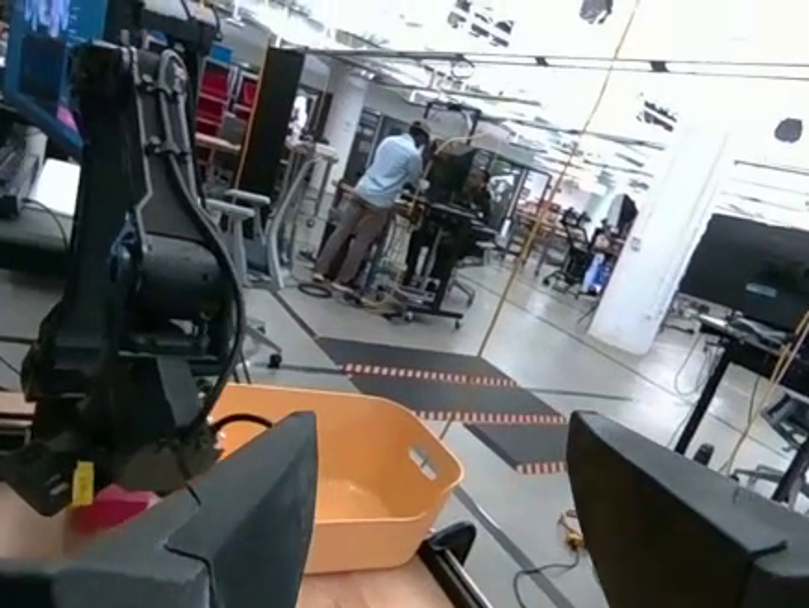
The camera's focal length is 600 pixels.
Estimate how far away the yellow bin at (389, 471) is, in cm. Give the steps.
True size ≈ 22.1 cm
Opposite edges: (306, 389), (409, 561)
Size in the image = √((409 - 306)² + (561 - 389)²) = 200 px
Distance from the camera = focal length · true size / size in the image = 600 · 22.1 / 200 = 66.3 cm
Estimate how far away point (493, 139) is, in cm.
567.7
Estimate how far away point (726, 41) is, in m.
4.244
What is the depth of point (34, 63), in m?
1.084
